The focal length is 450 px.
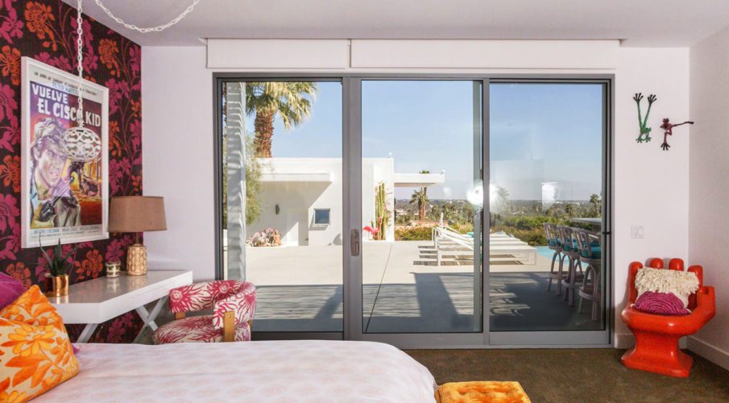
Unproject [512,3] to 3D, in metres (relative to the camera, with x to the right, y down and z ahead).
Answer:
(0.97, -1.29, 2.92)

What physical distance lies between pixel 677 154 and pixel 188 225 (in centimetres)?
410

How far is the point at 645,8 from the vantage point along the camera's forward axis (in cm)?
297

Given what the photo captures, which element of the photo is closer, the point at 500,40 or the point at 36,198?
the point at 36,198

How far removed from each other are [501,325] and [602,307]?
0.87m

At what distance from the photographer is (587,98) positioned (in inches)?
149

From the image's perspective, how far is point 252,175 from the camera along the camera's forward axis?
3758 millimetres

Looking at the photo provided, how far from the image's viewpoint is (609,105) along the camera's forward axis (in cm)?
373

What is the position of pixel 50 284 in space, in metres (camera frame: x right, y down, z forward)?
(-1.83, 0.48, 2.60)

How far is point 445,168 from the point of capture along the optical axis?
3.78 meters

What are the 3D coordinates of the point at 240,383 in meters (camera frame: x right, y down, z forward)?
(-0.45, 0.65, 1.60)

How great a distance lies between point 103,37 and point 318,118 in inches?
66.1

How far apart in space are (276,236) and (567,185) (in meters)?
2.50

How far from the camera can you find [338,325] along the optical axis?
3791mm

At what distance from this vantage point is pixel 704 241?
354 cm

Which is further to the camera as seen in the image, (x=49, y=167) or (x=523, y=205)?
(x=523, y=205)

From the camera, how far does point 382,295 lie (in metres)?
3.78

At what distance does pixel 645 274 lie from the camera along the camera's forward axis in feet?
11.4

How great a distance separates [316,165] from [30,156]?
1.91 meters

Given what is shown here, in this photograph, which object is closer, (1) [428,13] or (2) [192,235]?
(1) [428,13]

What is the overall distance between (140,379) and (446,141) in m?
2.85
